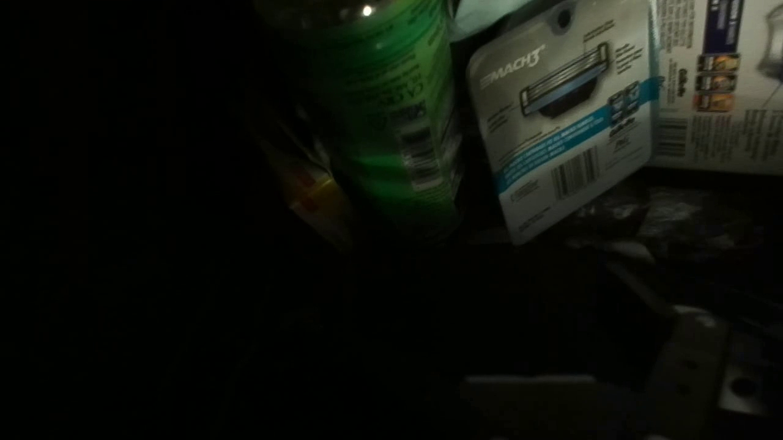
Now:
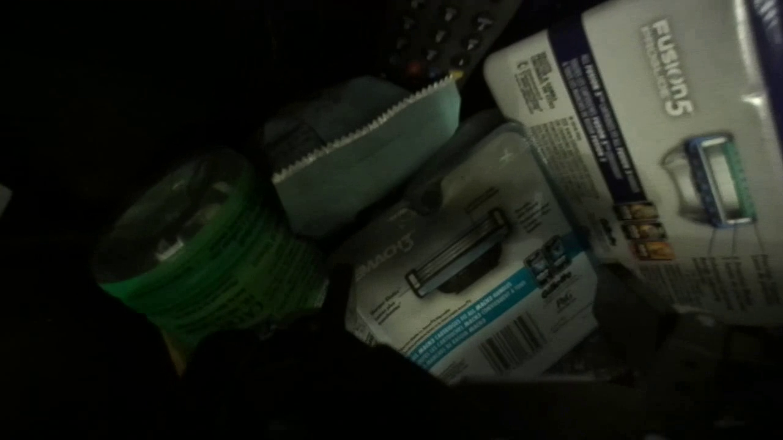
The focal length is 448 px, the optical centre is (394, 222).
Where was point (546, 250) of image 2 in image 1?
[626, 93]
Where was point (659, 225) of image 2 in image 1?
[734, 77]
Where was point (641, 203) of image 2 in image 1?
[729, 55]
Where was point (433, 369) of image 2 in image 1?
[513, 185]
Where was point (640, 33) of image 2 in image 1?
out of view
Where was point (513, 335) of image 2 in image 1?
[579, 165]
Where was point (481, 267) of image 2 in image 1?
[577, 97]
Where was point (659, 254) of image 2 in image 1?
[718, 106]
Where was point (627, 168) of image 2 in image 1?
[733, 19]
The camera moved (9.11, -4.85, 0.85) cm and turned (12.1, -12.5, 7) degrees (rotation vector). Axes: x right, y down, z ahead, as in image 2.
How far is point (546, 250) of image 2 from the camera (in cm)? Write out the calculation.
In image 1: (626, 93)
Lens distortion: small
Corrected for the turn = (626, 93) rotated by (-12.1, 12.5, -7) degrees = (738, 144)
Shift in x = 738 - 546 = 192 px
Pixels from centre = 738 - 394 = 344 px
Depth = (focal length · move right - pixels from centre · move ahead) / shift = (448 · 9.11 - 344 · 0.85) / 192 = (4081.28 - 292.4) / 192 = 3788.88 / 192 = 19.7 cm
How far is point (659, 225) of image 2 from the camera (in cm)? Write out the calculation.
In image 1: (734, 77)
Lens distortion: small
Corrected for the turn = (734, 77) rotated by (-12.1, 12.5, -7) degrees = (872, 105)
Shift in x = 872 - 659 = 213 px
Pixels from centre = 872 - 394 = 478 px
Depth = (focal length · move right - pixels from centre · move ahead) / shift = (448 · 9.11 - 478 · 0.85) / 213 = (4081.28 - 406.3) / 213 = 3674.98 / 213 = 17.3 cm
